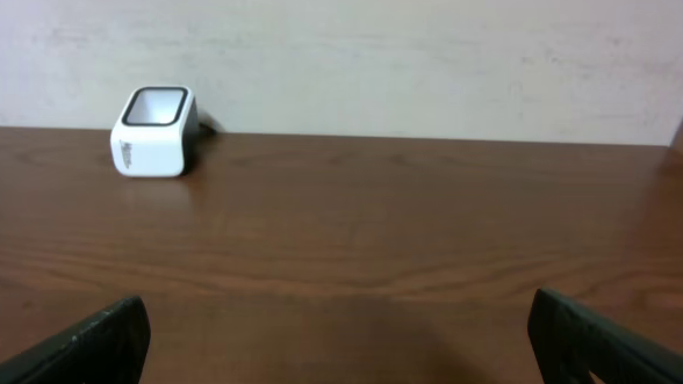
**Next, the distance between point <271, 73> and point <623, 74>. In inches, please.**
They're about 20.7 in apart.

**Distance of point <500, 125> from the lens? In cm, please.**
The camera is 60.4 cm from point <500, 125>.

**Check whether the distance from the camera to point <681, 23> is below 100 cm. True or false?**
True

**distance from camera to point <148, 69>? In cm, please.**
Point <148, 69> sits about 56.1 cm away.

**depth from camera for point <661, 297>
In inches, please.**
Roughly 13.3 in.

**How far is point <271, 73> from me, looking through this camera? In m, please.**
0.561 m, roughly.

